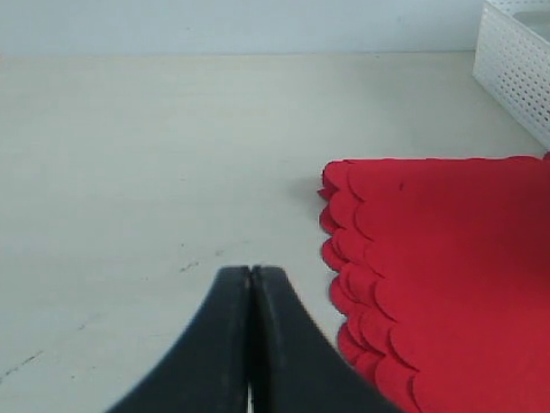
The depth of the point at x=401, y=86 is 0.619 metres.
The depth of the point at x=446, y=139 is 0.538 metres.
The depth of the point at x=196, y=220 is 0.434 metres.
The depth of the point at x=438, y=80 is 0.631 metres.
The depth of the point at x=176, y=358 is 0.082 metres.
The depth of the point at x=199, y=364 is 0.080 metres.
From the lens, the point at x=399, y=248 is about 0.414 metres away.
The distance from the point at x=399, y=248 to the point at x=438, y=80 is 0.292 metres.
